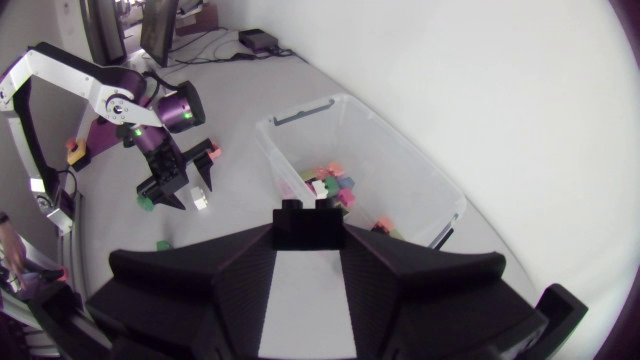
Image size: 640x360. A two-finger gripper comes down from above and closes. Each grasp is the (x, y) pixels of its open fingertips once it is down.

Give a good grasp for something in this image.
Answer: [[191, 205], [210, 194]]

